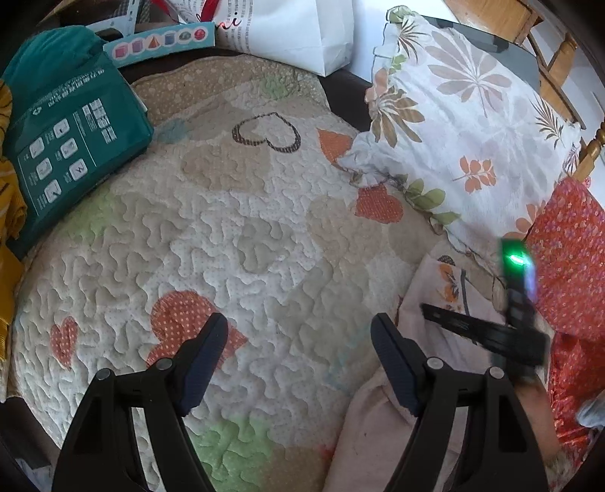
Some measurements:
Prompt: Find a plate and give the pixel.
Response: No plate visible.

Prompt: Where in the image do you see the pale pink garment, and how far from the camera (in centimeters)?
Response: x=382, y=420, 18.8 centimetres

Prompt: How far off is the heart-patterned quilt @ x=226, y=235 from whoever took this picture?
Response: 23.0 centimetres.

